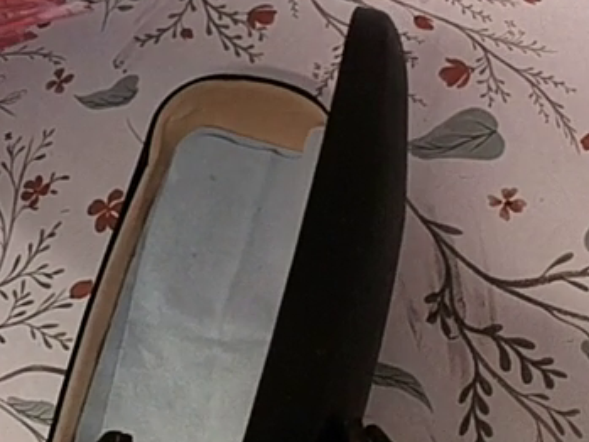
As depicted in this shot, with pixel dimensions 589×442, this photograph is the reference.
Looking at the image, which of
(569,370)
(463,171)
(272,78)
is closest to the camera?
(569,370)

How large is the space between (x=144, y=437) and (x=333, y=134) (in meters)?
0.115

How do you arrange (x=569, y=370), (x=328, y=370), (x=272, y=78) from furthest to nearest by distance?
(x=272, y=78) > (x=569, y=370) > (x=328, y=370)

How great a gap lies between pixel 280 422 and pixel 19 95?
7.66 inches

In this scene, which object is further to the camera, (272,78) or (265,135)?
(272,78)

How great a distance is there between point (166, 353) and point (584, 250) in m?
0.130

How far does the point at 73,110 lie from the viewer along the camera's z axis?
0.212m

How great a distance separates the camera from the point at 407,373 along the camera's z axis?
0.527 ft

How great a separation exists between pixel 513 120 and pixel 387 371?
0.295 ft

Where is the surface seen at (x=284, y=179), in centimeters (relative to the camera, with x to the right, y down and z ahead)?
(-0.3, -1.2, 17.3)

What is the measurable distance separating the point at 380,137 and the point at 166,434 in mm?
113

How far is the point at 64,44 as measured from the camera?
22.6 cm

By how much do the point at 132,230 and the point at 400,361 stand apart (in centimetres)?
9.0

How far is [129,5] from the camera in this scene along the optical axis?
22.7 cm

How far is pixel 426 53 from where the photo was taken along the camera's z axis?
0.193m

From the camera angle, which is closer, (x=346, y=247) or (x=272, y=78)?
(x=346, y=247)

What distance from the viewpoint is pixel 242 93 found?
7.05 inches

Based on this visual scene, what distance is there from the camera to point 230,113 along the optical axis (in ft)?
0.595

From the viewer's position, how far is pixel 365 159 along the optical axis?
104 mm

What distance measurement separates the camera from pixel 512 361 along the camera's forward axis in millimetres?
156

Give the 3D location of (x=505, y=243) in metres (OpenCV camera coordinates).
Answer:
(0.064, 0.008, 0.168)

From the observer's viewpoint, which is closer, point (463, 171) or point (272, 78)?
point (463, 171)

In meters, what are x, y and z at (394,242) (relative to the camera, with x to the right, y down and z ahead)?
(0.020, 0.004, 0.114)
